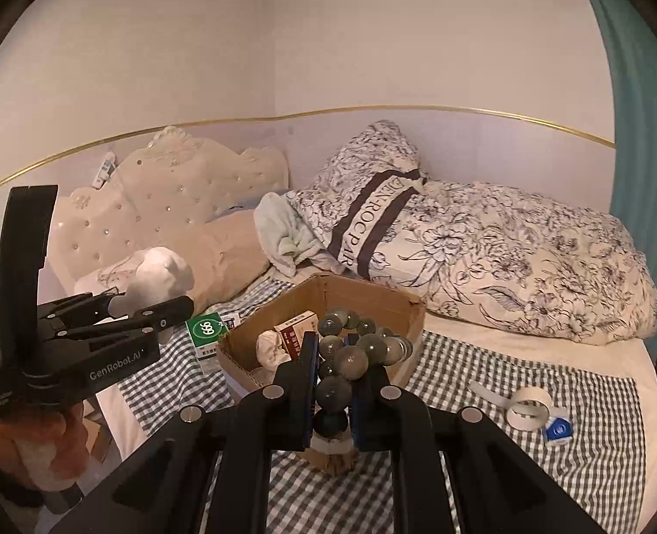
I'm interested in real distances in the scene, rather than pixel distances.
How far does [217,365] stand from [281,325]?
0.167 m

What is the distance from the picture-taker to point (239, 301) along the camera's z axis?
2.297 ft

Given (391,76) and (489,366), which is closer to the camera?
(489,366)

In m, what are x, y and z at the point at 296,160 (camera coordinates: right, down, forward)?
(-0.219, -0.732, 1.735)

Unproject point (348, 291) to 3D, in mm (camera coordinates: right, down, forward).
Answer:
(38, 46, 507)

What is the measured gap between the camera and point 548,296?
1.537 feet

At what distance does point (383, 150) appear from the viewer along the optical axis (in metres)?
0.908

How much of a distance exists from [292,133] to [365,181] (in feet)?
3.911

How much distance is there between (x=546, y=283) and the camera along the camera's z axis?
482mm

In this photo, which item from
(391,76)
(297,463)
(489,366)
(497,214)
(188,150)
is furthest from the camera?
(188,150)

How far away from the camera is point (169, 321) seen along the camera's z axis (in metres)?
0.160

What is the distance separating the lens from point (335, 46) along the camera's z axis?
1222 mm

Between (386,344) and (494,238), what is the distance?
618 mm

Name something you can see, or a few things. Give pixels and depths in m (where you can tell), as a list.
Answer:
- red carton (297, 334)
- box (374, 301): 0.479 m
- bead string (350, 353)

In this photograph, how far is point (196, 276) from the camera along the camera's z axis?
2.082 feet

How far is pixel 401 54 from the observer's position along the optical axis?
41.03 inches

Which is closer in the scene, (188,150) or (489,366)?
(489,366)

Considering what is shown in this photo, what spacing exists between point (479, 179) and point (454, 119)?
318 millimetres
